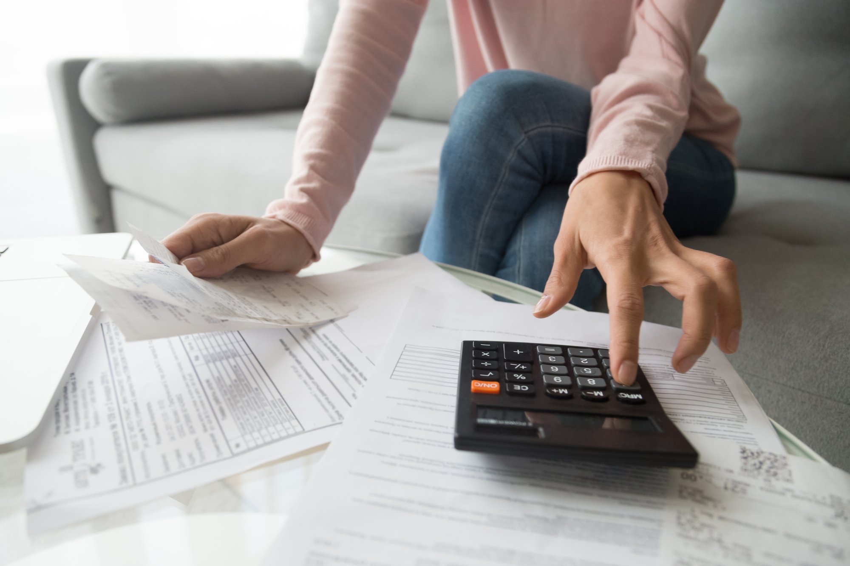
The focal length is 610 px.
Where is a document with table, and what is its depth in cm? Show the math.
Location: (211, 397)
Edge pixels: (24, 482), (463, 285)
Span in pixels = √((463 - 24)² + (482 - 285)²) = 481 px
Real span ≈ 26.7 cm
Depth = focal length × real span / span in pixels = 610 × 26.7 / 481 = 33.9 cm
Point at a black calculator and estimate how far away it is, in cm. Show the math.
Location: (560, 408)
Edge pixels: (458, 382), (696, 452)
Span in pixels = √((696 - 458)² + (452 - 382)²) = 248 px
Real span ≈ 12.6 cm
Depth = focal length × real span / span in pixels = 610 × 12.6 / 248 = 31.0 cm
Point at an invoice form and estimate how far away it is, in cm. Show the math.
Location: (478, 491)
Edge pixels: (308, 482), (772, 432)
Span in pixels = √((772 - 308)² + (482 - 432)²) = 467 px
Real span ≈ 21.5 cm
Depth = focal length × real span / span in pixels = 610 × 21.5 / 467 = 28.1 cm
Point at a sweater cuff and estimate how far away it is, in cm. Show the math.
Location: (625, 165)
Edge pixels: (579, 163), (666, 180)
Span in pixels = √((666 - 579)² + (180 - 163)²) = 89 px
Real span ≈ 6.5 cm
Depth = focal length × real span / span in pixels = 610 × 6.5 / 89 = 44.6 cm
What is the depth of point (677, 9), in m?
0.600
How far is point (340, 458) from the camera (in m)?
0.294
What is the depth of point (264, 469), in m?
0.306
